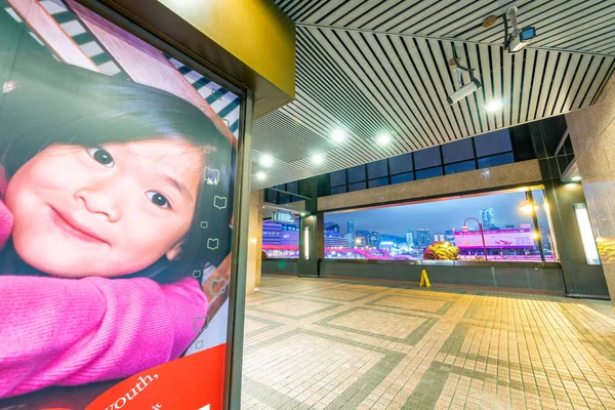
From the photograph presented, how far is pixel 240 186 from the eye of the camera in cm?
202

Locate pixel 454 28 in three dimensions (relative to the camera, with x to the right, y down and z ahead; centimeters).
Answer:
(178, -214, 295)

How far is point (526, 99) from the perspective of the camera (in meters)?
4.27

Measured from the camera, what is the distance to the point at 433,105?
4559 mm

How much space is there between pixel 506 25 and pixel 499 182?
8455 millimetres

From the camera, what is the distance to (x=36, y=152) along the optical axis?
1.13m

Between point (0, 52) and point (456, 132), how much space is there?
6.60 meters

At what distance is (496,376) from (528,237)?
9.57 metres

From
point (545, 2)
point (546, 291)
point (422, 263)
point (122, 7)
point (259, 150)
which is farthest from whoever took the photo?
point (422, 263)

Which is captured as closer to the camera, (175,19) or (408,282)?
(175,19)

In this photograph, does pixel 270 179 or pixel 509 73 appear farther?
pixel 270 179

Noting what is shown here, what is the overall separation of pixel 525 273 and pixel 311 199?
1025 cm

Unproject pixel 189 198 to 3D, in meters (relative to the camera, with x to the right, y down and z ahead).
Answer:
(-0.81, -0.05, 1.66)

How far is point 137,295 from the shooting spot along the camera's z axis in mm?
1357

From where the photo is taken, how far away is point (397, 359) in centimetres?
353

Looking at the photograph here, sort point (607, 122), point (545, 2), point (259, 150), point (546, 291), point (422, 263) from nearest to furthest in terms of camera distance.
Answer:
point (545, 2) → point (607, 122) → point (259, 150) → point (546, 291) → point (422, 263)

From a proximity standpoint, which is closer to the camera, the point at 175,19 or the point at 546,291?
the point at 175,19

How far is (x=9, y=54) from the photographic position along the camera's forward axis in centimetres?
112

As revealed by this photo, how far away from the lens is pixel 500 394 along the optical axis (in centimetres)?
266

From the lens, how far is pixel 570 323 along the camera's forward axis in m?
5.16

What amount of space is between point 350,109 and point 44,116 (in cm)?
428

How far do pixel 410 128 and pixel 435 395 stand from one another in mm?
4741

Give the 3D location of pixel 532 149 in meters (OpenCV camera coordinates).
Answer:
(8.47, -2.10, 9.18)
